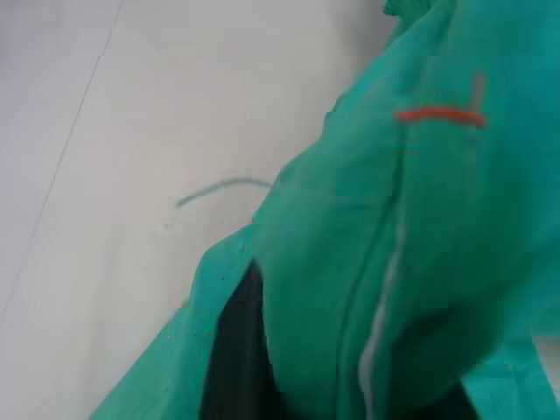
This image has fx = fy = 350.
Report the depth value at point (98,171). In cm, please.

26.7cm

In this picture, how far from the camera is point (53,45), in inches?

16.0in

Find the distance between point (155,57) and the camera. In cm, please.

34.6cm

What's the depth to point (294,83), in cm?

27.5cm

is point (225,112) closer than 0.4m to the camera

yes

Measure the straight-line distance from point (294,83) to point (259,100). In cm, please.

3.1cm

